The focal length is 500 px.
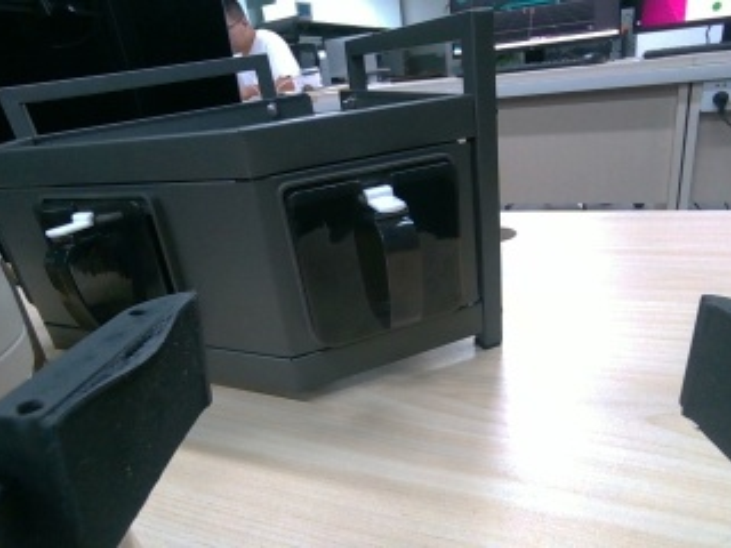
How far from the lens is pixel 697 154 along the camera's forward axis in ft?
5.253

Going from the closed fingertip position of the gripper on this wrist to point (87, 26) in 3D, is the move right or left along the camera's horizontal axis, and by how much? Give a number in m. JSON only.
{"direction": "left", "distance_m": 0.778}

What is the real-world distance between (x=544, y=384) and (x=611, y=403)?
0.110 ft

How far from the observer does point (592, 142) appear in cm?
170.4

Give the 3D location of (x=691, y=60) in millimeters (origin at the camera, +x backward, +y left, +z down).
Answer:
(-1529, -1054, -693)

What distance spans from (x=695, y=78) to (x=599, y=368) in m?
1.703

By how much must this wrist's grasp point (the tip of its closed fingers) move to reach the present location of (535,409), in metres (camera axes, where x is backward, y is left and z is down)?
(-0.124, -0.066, 0.060)

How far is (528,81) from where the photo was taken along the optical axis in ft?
5.584

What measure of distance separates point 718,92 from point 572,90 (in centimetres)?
45.4

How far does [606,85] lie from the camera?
1600mm

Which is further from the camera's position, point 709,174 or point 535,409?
point 709,174

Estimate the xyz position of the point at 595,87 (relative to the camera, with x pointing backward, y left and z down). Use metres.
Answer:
(-1.611, -0.770, -0.625)

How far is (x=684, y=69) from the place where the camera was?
151.0 cm

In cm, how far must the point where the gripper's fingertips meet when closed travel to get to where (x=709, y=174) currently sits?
192.3

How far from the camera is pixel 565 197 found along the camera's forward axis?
1804 millimetres

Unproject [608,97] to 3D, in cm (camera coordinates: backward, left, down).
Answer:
(-163.4, -83.0, -60.4)

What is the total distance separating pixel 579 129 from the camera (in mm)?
1703

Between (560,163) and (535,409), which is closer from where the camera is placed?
(535,409)

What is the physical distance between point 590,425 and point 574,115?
1.719m

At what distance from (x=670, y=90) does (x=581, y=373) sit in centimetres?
171.7

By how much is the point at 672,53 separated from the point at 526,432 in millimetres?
1990

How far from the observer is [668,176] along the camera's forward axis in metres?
1.659

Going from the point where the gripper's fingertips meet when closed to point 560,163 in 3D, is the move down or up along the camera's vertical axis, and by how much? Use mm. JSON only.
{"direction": "up", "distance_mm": 410}

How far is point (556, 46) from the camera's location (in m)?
2.086
